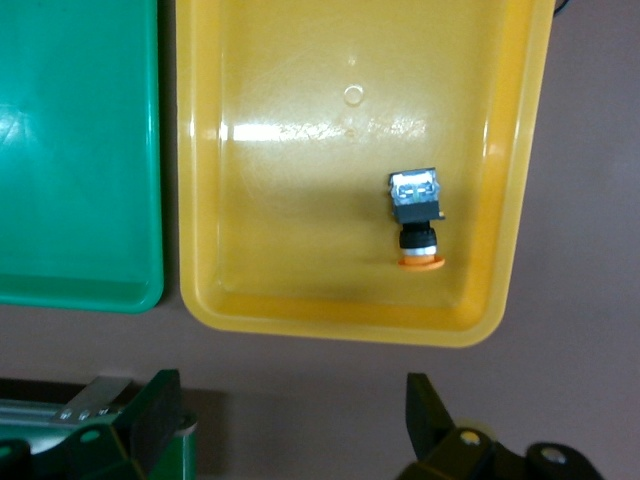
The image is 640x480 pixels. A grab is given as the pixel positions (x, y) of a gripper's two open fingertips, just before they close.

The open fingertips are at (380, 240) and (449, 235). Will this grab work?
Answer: Yes

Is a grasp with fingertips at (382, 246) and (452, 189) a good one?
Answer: Yes

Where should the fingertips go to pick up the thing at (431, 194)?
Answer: [[380, 225], [453, 212]]

